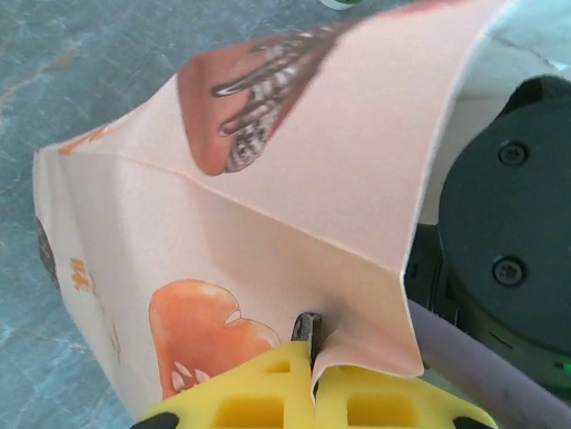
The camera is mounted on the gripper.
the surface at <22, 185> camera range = 30cm
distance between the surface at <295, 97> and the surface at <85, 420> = 28cm
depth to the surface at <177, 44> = 36cm
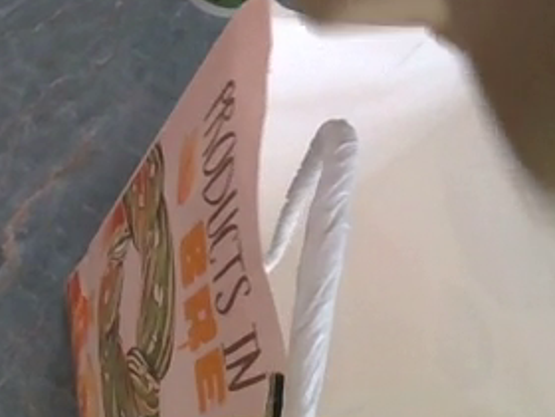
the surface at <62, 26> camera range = 47cm
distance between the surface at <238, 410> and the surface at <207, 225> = 3cm
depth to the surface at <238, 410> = 11cm
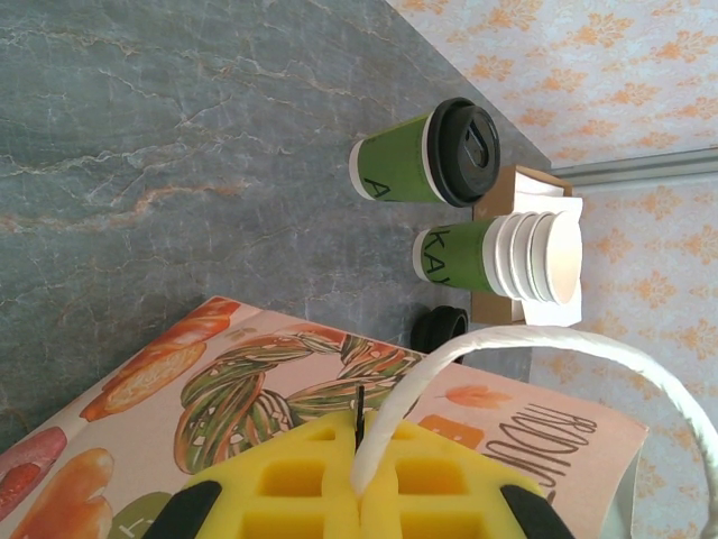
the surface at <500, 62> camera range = 53cm
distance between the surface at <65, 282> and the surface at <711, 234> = 81cm
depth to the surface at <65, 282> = 26cm
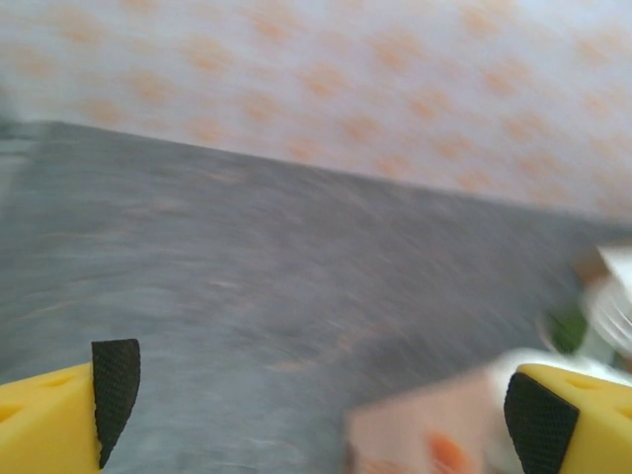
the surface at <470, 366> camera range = 52cm
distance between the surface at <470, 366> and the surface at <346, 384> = 18cm
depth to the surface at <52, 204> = 50cm
